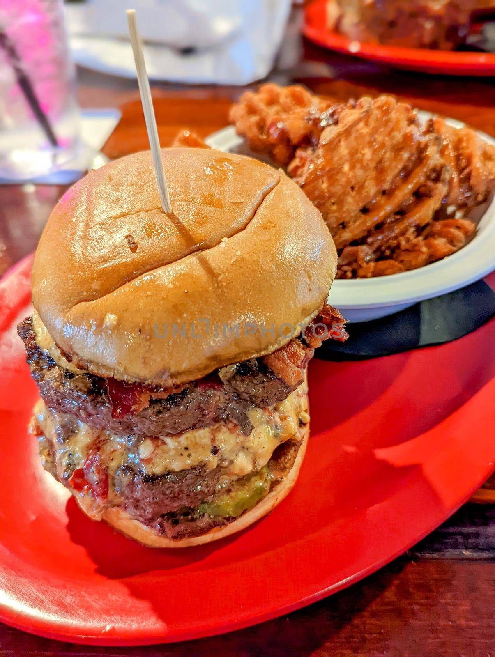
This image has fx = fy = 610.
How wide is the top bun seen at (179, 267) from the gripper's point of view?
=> 11.2 centimetres
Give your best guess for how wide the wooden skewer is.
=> 0.3 centimetres
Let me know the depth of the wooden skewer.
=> 21.9 centimetres
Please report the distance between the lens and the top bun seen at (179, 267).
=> 22.3 centimetres
